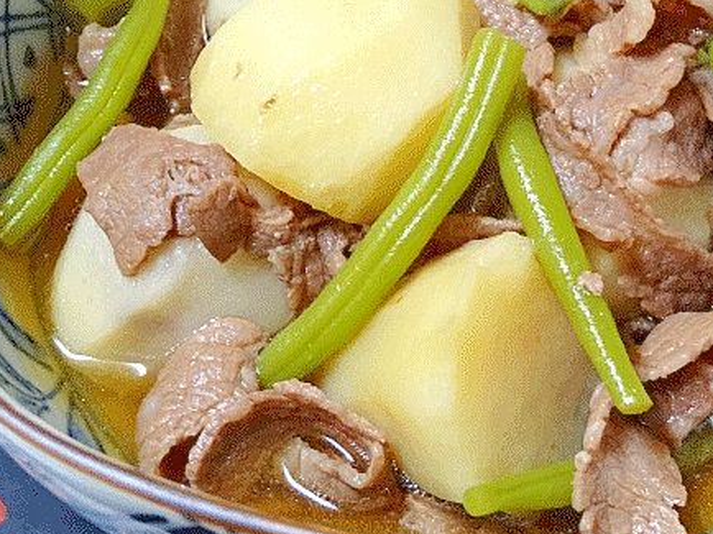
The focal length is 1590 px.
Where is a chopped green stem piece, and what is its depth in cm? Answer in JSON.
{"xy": [403, 216], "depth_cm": 21.2}
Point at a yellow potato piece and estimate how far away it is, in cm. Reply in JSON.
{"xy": [337, 78], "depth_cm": 21.7}
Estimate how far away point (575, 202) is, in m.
0.219
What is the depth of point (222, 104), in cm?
22.1
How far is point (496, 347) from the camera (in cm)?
20.7
